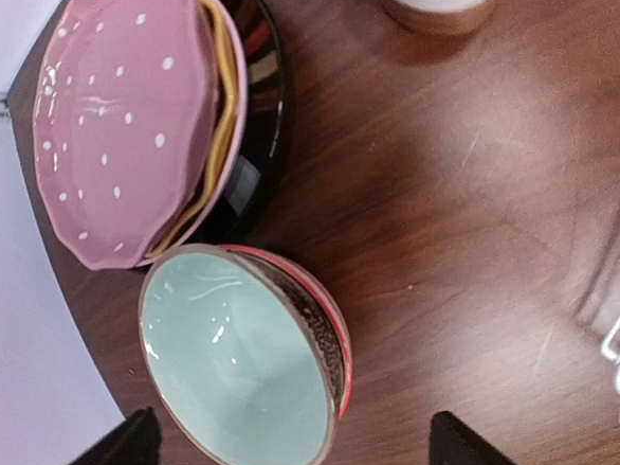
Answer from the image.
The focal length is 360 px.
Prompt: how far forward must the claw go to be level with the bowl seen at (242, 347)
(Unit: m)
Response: 0.089 m

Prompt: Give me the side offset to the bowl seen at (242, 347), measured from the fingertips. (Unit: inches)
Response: left: 1.1 in

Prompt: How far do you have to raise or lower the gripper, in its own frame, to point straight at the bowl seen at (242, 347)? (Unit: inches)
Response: down: 1.6 in

